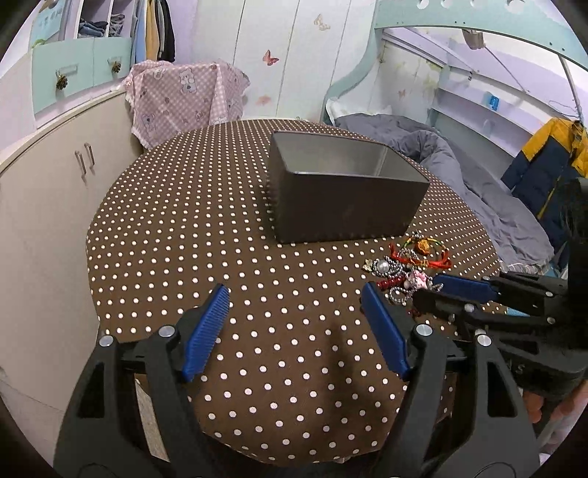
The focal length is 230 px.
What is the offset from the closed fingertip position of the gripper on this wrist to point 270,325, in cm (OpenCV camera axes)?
(-1.5, 2.8, 0.5)

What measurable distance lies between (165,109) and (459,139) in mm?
2238

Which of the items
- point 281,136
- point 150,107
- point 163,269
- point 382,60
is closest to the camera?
point 163,269

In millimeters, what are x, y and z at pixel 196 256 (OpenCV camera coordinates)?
(-79, 23, 168)

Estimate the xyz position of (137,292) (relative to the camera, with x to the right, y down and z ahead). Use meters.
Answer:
(-0.114, 0.047, 0.130)

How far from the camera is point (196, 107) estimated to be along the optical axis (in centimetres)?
88.8

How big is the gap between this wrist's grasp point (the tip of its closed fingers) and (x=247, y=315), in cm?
3.9

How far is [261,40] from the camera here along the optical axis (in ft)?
4.044

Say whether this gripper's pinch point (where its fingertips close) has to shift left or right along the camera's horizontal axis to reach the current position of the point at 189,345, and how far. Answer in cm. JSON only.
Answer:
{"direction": "left", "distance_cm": 3.8}

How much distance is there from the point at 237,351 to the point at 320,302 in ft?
0.221

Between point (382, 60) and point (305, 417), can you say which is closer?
point (305, 417)

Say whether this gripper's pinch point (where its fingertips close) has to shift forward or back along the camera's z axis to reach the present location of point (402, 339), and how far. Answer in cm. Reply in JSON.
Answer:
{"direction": "back", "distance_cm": 6.2}

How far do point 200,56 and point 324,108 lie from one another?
42.76 inches

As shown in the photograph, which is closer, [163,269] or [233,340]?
[233,340]

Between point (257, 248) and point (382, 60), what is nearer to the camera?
point (257, 248)

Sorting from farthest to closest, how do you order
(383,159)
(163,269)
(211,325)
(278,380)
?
(383,159) → (163,269) → (278,380) → (211,325)

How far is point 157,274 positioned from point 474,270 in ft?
1.044

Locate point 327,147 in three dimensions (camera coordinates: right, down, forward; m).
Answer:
(0.036, -0.088, 0.239)

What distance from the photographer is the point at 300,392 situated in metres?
0.104

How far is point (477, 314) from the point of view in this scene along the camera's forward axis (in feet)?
0.312

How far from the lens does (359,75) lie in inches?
59.55

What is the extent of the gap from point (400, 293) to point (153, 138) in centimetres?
121.2

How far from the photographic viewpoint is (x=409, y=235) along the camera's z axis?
23.0 centimetres

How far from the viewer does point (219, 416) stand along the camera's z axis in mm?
85

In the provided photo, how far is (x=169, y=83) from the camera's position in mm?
781

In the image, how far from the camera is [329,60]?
1422 mm

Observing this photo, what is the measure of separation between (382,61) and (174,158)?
197.4 centimetres
